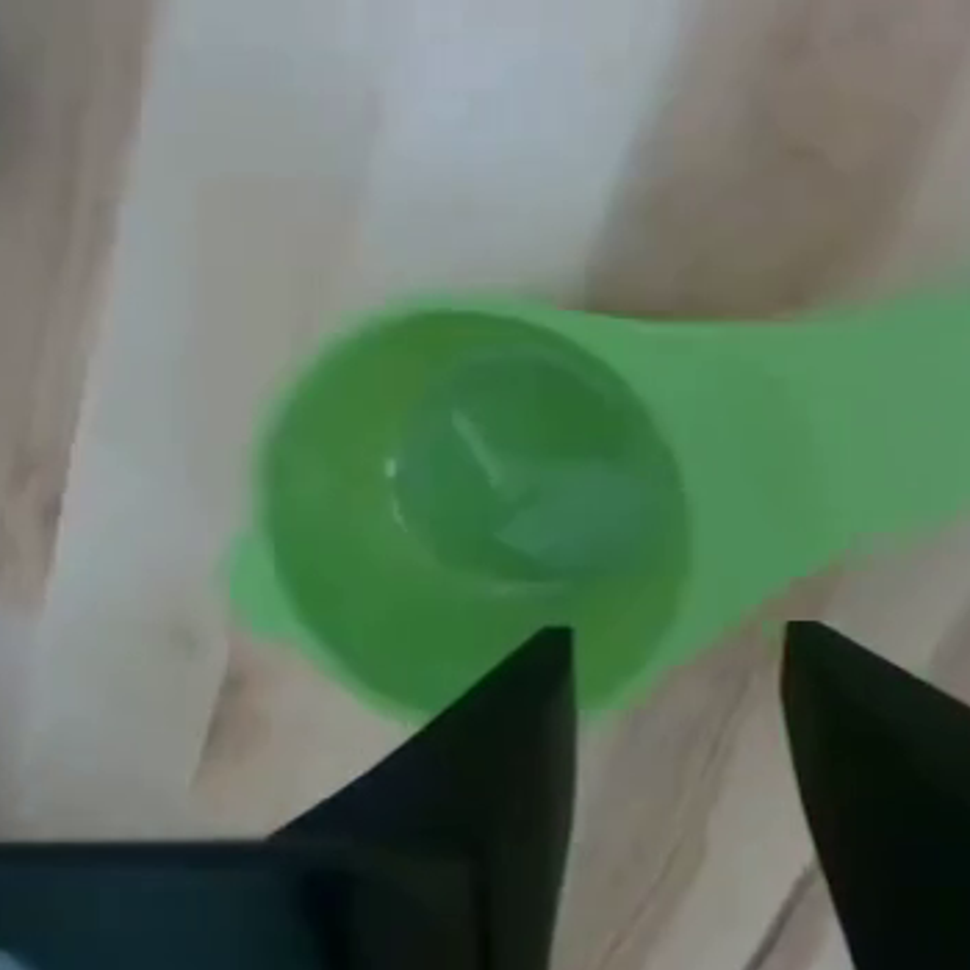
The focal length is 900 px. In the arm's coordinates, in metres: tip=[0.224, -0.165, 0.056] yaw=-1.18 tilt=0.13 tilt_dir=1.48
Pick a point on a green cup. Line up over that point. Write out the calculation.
Green cup: pixel (544, 466)
Where the gripper would land: (685, 524)
Error right in the picture ≈ -0.027 m
Error up in the picture ≈ 0.009 m
Picture right, in the arm's axes = (cos(yaw), sin(yaw)) = (cos(-1.18), sin(-1.18)) = (0.381, -0.925)
Picture up, in the arm's axes = (-sin(yaw), cos(yaw)) = (0.925, 0.381)
Move = error right · picture right + error up · picture up = -0.027 · (0.381, -0.925) + 0.009 · (0.925, 0.381) = (-0.002, 0.028) m
Target = tip + move = (0.224, -0.165) + (-0.002, 0.028) = (0.222, -0.137) m
Length of the move = √((-0.002)² + 0.028²) = 0.028 m
Lined up before moving (within 0.02 m)? 0.028 ≥ 0.02, so no
